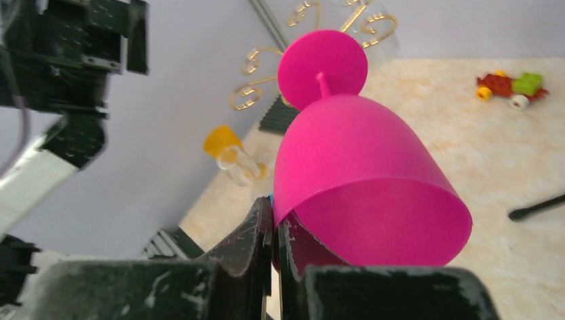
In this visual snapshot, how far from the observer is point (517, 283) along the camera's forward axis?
400 millimetres

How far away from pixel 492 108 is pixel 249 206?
1.891 feet

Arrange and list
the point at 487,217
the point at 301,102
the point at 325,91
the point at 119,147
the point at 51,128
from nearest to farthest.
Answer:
1. the point at 325,91
2. the point at 301,102
3. the point at 51,128
4. the point at 487,217
5. the point at 119,147

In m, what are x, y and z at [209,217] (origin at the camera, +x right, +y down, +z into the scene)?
(-0.203, 0.162, 0.818)

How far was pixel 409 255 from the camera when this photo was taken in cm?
14.8

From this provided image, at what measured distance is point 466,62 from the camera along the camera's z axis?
661 mm

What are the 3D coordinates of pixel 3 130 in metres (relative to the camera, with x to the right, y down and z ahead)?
(-0.593, -0.063, 0.617)

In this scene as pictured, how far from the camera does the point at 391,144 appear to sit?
11.8 cm

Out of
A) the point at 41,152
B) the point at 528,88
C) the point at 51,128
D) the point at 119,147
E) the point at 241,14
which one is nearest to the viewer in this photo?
the point at 41,152

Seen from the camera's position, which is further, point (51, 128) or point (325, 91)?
point (51, 128)

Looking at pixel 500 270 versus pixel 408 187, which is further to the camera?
pixel 500 270

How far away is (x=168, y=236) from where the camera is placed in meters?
0.866

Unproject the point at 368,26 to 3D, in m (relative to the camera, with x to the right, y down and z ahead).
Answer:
(0.224, -0.348, 0.759)

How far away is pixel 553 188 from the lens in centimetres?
44.0

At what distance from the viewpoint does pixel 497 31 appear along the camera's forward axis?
58.7 cm

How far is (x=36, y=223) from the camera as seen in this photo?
2.264ft

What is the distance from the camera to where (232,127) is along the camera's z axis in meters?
0.981

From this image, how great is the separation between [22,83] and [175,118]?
1.695 feet

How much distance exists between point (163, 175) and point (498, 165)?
813mm

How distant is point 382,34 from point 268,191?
49.4 centimetres

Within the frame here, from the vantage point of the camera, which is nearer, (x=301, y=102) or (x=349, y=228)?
(x=349, y=228)

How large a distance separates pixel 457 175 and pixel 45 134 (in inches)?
25.90

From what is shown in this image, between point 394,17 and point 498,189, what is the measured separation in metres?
0.442
